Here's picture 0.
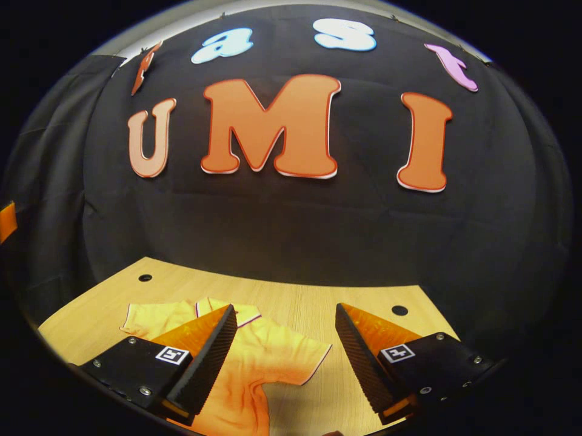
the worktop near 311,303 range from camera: 46 cm.
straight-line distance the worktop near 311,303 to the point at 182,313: 33 cm.
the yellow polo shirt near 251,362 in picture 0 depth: 25 cm.
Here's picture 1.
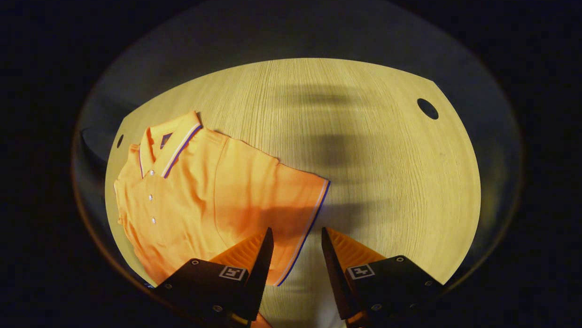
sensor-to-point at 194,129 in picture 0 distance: 44 cm.
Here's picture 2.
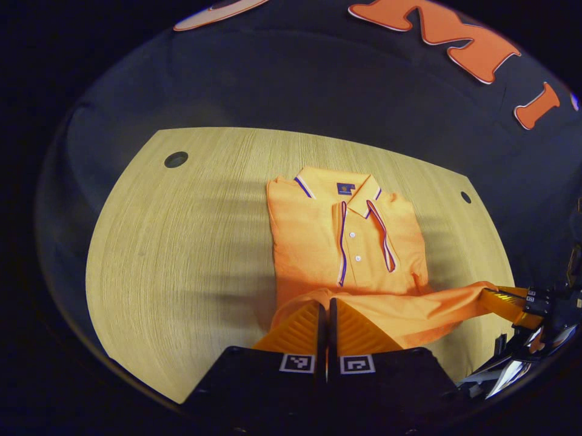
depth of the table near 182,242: 27 cm.
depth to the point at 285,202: 32 cm.
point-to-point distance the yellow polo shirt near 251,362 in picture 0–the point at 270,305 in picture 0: 20 cm.
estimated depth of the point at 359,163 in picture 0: 42 cm.
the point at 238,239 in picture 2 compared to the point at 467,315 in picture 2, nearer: The point at 467,315 in picture 2.
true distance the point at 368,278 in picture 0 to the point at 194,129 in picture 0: 71 cm.
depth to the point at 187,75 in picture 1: 22 cm.
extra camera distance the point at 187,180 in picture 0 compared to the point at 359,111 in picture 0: 13 cm.
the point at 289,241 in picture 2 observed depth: 28 cm.
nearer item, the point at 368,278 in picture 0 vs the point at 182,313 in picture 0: The point at 182,313 in picture 0.
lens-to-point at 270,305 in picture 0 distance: 45 cm.
